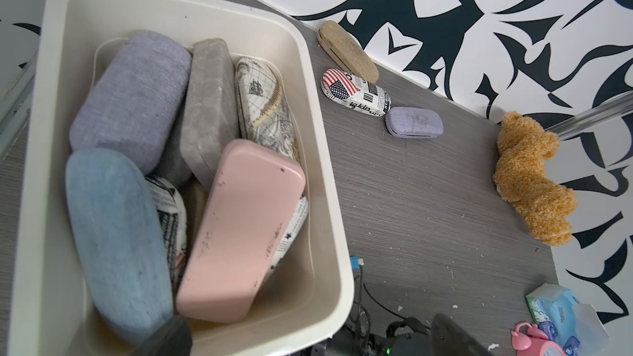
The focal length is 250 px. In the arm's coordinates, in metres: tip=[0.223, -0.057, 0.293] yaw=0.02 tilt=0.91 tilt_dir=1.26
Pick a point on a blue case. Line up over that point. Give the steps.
Blue case: at (114, 238)
Spot straight below the gripper: (225, 305)
Gap right in the image ≈ -0.088 m
Gap up in the image ≈ 0.042 m
Image right, in the arm's axes = (cos(yaw), sin(yaw)) = (cos(0.02), sin(0.02)) = (1.000, 0.020)
Image up, in the arm's axes = (-sin(yaw), cos(yaw)) = (-0.020, 1.000)
Move = gap right × image right + gap up × image up = -0.088 × (1.000, 0.020) + 0.042 × (-0.020, 1.000) = (-0.089, 0.040) m
Goal = tip + move = (0.223, -0.057) + (-0.089, 0.040) = (0.134, -0.017) m
Distance to move = √((-0.089)² + 0.040²) = 0.098 m
Lined up already (within 0.02 m)? 0.098 ≥ 0.02, so no
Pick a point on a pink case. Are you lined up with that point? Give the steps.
Pink case: at (241, 230)
Spot straight below the gripper: (225, 305)
Gap right in the image ≈ -0.014 m (measured parallel to the ground, though from here the point appears right of the landing spot)
Gap up in the image ≈ 0.054 m
Image right, in the arm's axes = (cos(yaw), sin(yaw)) = (cos(0.02), sin(0.02)) = (1.000, 0.020)
Image up, in the arm's axes = (-sin(yaw), cos(yaw)) = (-0.020, 1.000)
Move = gap right × image right + gap up × image up = -0.014 × (1.000, 0.020) + 0.054 × (-0.020, 1.000) = (-0.015, 0.054) m
Goal = tip + move = (0.223, -0.057) + (-0.015, 0.054) = (0.208, -0.003) m
Distance to move = √((-0.015)² + 0.054²) = 0.056 m
Lined up (within 0.02 m)? 0.056 ≥ 0.02, so no
